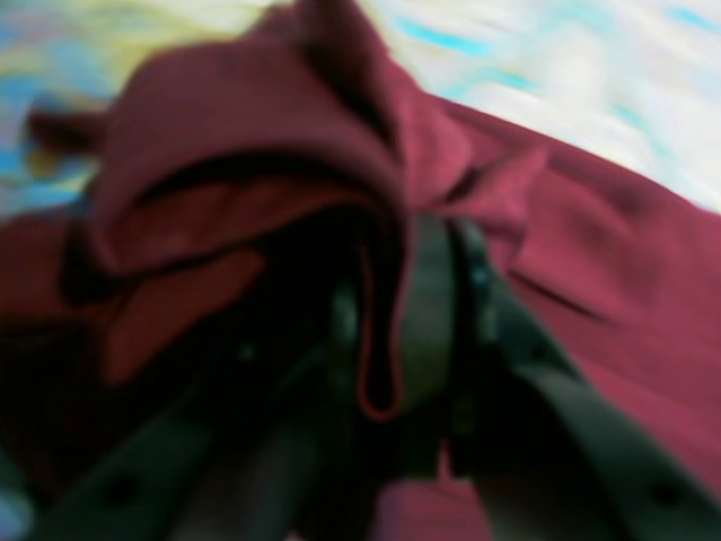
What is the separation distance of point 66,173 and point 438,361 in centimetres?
15.3

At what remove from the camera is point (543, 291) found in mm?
213

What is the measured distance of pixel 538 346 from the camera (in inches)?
3.40

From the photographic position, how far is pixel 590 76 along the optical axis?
241 millimetres

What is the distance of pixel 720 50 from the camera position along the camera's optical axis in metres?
0.255

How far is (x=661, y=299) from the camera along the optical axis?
224 mm

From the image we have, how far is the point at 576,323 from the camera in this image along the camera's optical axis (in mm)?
216

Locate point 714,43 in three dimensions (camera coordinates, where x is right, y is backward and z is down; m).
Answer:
(0.151, -0.255, -0.097)

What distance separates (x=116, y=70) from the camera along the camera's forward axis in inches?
7.99

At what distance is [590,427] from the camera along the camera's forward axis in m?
0.070

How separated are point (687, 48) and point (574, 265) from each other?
0.379 ft

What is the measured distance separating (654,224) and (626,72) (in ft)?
0.215

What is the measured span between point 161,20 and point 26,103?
0.049 m

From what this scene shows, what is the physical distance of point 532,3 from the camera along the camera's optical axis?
23.6cm

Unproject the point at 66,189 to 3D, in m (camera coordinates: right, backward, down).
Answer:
(-0.091, -0.199, -0.025)

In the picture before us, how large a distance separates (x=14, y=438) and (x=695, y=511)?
0.632 ft

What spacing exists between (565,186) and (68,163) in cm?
16.8

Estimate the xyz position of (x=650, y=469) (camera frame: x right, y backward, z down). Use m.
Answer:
(0.032, -0.064, 0.022)
